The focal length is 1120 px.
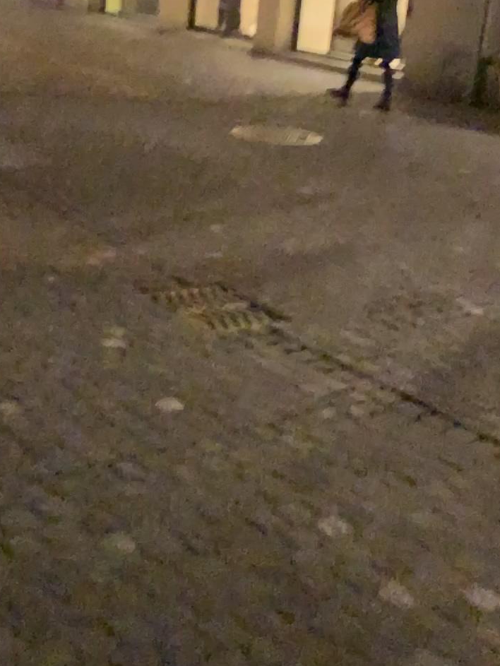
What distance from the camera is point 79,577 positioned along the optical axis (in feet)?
7.78

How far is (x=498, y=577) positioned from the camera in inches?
102

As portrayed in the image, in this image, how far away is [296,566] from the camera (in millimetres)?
2521

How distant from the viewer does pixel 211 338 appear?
4007 mm

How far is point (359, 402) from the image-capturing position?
3561 millimetres

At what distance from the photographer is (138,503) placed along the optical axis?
8.97ft

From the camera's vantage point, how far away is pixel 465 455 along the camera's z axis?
3251 millimetres

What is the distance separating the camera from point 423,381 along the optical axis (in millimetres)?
3791

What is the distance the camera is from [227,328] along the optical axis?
4.13 metres
